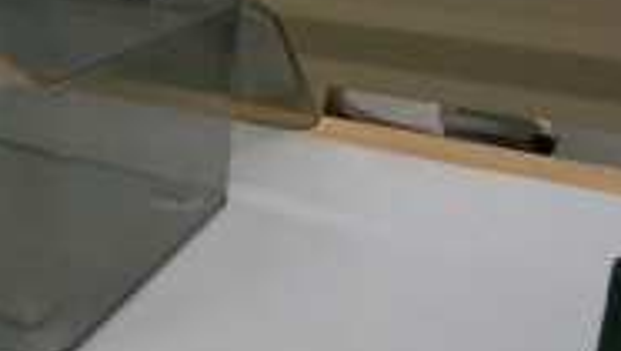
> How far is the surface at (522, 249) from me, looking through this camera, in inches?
13.5
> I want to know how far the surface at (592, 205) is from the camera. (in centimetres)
38.9
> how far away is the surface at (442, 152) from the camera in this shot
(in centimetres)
49.4
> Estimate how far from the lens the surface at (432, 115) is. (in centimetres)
207.9
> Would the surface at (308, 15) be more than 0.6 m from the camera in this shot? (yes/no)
yes
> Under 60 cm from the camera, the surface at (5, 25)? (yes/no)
yes
